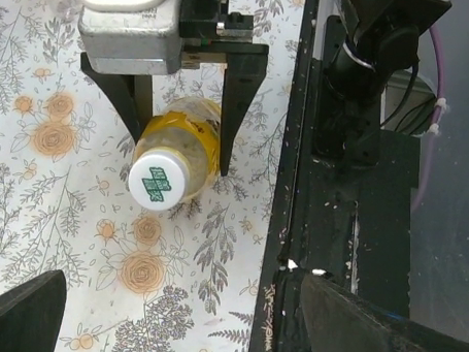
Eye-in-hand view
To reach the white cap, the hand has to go left.
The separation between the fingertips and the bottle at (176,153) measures 0.079 meters.
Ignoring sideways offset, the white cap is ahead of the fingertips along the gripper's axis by 0.068 meters.
